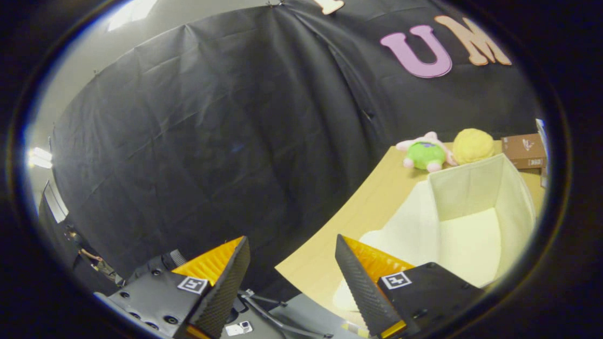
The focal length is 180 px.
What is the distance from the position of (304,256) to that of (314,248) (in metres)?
0.039

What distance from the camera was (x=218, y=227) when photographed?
2.272 ft

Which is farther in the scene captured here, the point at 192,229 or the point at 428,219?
the point at 192,229

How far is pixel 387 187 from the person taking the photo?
1.912 feet

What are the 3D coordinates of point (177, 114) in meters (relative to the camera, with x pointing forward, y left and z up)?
(0.568, 0.510, 0.266)

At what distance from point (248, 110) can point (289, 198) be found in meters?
0.529

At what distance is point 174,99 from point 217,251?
0.770 meters

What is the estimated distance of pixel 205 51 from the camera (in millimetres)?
568

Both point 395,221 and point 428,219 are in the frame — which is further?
point 395,221

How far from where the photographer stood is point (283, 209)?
87.0 centimetres

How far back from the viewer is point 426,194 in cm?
43.5

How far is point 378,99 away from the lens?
2.932 feet

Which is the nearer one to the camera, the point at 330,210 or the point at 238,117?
the point at 238,117

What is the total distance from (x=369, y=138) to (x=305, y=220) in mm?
709

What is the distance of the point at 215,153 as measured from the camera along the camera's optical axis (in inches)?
26.42

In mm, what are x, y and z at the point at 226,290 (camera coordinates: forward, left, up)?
(70, 41, -78)

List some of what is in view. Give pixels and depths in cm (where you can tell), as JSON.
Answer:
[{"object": "cream fabric storage box", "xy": [475, 212]}, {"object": "round yellow plush ball", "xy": [474, 145]}, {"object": "light wooden tabletop", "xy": [354, 212], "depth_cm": 53.5}, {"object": "brown cardboard carton", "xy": [524, 150]}]

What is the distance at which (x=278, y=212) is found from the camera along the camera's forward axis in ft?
2.816
